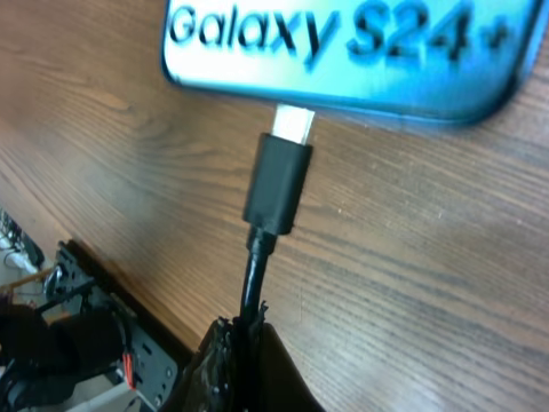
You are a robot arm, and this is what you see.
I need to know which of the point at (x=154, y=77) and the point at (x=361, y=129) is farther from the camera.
the point at (x=154, y=77)
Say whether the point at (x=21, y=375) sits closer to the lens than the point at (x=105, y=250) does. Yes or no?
yes
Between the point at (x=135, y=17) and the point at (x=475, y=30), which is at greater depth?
the point at (x=135, y=17)
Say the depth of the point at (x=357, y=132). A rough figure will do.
27 cm
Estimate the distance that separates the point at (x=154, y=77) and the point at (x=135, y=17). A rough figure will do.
7 cm
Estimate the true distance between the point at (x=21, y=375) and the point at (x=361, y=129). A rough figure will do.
32 cm
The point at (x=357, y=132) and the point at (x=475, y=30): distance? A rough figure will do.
22 cm
